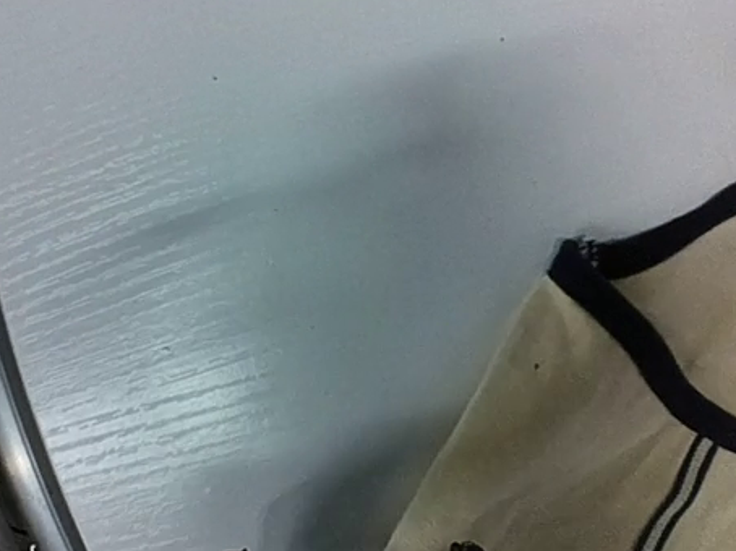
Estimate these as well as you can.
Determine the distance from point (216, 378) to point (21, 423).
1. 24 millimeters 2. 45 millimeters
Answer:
2. 45 millimeters
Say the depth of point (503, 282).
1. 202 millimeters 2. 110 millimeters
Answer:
2. 110 millimeters
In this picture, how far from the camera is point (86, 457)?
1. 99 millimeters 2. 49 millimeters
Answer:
1. 99 millimeters
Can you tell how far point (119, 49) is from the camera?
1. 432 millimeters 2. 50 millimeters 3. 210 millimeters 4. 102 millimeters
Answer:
4. 102 millimeters
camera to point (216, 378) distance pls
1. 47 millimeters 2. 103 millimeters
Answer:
2. 103 millimeters
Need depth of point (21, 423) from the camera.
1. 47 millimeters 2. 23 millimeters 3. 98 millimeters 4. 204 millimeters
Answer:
3. 98 millimeters
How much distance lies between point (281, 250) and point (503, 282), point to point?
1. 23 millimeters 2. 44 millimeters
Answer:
2. 44 millimeters
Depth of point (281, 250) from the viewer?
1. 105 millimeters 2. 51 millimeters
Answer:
1. 105 millimeters
